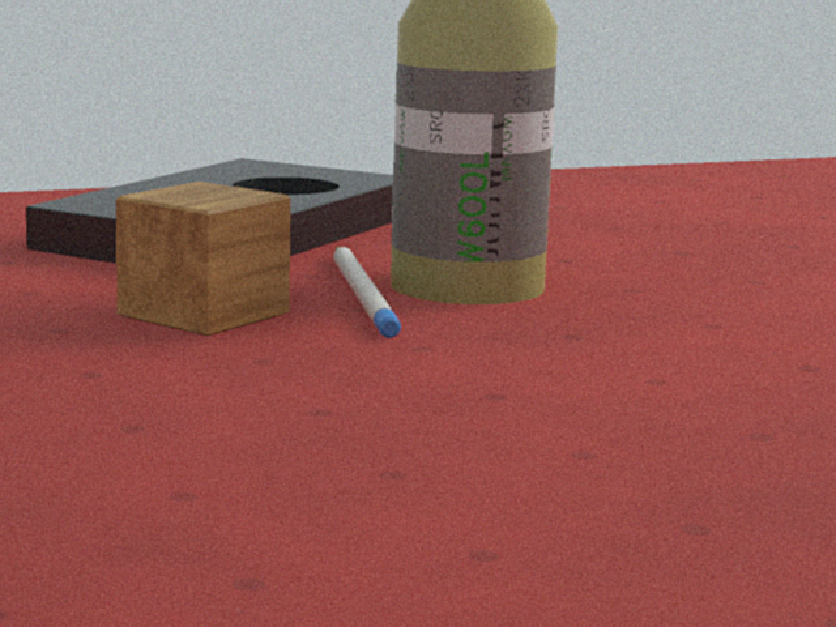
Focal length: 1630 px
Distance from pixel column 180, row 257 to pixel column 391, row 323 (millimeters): 69
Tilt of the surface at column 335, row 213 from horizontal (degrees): 90
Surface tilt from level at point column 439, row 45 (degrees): 90
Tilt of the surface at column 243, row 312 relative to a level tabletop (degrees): 90
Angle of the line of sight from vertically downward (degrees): 76
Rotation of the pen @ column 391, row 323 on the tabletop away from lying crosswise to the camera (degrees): 79
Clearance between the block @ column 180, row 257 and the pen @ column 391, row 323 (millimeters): 25
